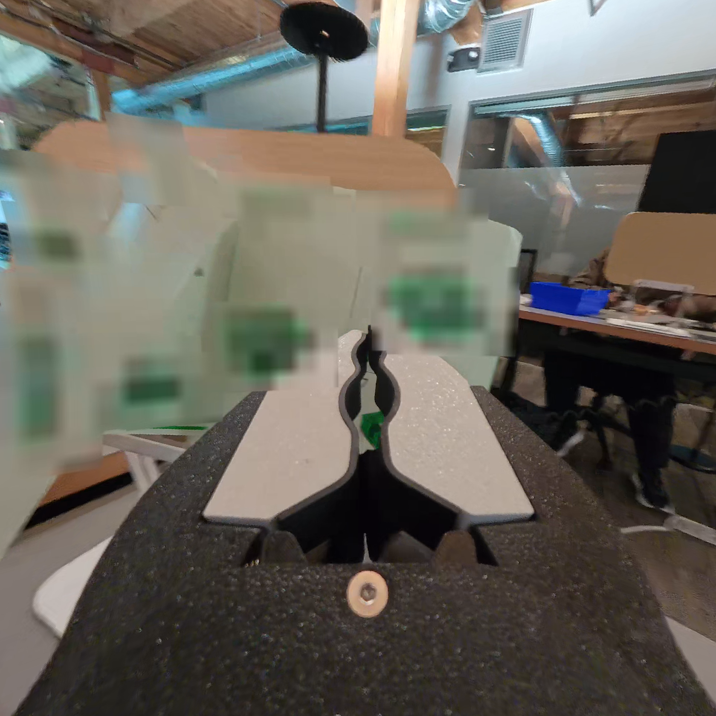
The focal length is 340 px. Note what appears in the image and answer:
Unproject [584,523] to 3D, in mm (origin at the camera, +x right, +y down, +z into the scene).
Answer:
(41, 30, 61)

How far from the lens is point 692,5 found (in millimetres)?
2274

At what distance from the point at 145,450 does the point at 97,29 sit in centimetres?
656.5

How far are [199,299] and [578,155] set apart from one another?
13.501 feet

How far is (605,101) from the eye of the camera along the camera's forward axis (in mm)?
2814

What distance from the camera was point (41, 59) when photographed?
4.676 m

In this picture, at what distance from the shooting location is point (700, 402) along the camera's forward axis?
2796 mm

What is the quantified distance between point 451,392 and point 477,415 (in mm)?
10

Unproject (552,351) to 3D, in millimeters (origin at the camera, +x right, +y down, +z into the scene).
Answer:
(927, -30, 1589)

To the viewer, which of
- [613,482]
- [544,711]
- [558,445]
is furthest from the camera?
[558,445]

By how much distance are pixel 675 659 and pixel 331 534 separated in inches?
2.28

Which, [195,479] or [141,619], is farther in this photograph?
[195,479]

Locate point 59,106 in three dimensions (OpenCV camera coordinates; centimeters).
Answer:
(-423.1, -357.5, 509.1)

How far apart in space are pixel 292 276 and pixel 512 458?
0.165 metres

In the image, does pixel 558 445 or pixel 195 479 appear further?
pixel 558 445

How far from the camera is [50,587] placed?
30.7 centimetres

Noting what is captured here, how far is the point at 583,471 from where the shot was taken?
1757 mm

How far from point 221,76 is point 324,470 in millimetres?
5248

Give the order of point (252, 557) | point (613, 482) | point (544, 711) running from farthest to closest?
point (613, 482)
point (252, 557)
point (544, 711)

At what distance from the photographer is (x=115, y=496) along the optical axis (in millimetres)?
415

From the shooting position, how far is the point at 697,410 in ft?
8.779

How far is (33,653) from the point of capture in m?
0.264
